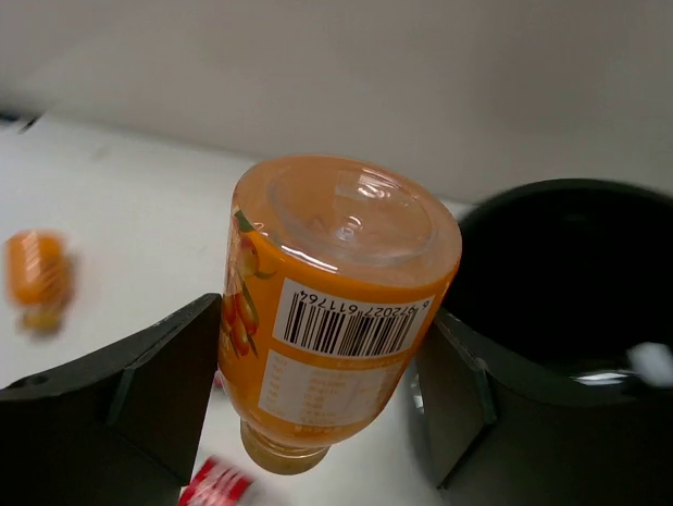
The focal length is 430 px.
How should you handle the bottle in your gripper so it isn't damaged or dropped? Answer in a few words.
Firmly, without crushing it.
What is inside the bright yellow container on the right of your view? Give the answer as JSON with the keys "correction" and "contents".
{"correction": "The container on the right is black, not bright yellow.", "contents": "a blurry whitish object"}
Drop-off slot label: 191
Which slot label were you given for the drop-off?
The drop-off slot label is 191.
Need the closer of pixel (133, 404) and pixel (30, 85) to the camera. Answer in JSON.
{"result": "pixel (133, 404)"}
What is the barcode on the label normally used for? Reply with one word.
Scanning
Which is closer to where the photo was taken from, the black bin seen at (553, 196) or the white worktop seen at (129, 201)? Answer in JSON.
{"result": "black bin"}
